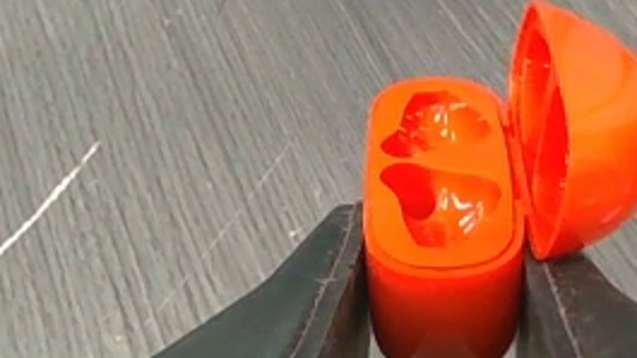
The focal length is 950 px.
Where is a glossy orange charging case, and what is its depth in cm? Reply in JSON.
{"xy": [477, 176], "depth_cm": 12.6}
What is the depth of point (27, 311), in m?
0.265
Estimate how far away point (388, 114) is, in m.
0.141
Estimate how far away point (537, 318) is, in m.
0.101
